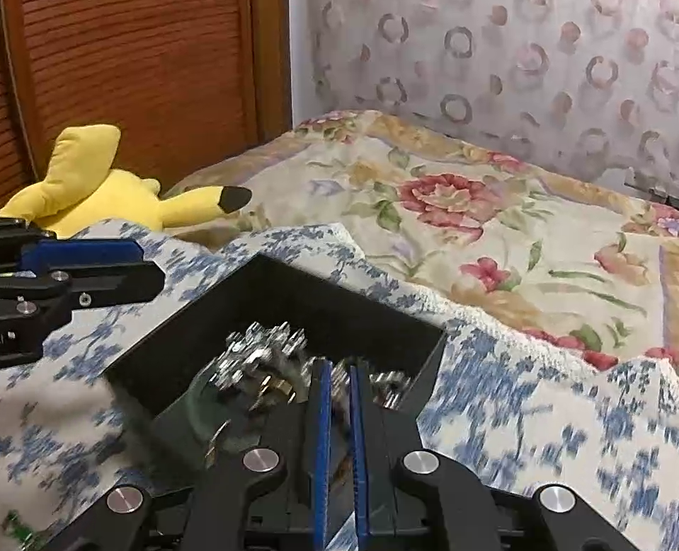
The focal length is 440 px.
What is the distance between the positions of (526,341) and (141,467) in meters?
0.57

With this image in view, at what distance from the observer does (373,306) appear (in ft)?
0.77

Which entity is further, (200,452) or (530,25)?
(530,25)

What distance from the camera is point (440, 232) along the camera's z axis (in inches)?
35.87

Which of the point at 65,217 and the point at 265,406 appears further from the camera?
the point at 65,217

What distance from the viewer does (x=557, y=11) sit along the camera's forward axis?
1.41m

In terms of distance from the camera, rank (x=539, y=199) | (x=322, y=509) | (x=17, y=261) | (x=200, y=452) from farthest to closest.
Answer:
(x=539, y=199), (x=200, y=452), (x=17, y=261), (x=322, y=509)

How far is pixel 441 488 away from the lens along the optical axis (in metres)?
0.07

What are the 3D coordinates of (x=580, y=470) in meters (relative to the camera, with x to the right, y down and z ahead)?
(0.135, 0.110, 0.200)

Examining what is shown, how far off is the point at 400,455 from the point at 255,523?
32 mm

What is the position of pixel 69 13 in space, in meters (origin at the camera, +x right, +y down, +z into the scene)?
(-0.555, -0.535, 0.644)

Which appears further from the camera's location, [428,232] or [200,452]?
[428,232]

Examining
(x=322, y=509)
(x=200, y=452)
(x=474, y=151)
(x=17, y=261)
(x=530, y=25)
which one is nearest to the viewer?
(x=322, y=509)

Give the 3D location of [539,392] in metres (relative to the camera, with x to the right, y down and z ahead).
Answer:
(0.124, 0.074, 0.246)

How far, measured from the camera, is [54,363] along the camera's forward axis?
0.27m

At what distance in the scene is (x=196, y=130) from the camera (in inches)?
43.85

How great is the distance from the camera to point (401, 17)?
1752 mm

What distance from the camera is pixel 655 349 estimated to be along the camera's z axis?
24.34 inches

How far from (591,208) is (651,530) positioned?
1.04 metres

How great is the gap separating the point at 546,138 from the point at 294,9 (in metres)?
1.39

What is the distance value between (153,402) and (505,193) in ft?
3.41

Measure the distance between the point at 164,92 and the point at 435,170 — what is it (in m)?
0.76

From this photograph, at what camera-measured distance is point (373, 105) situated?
2.08 metres
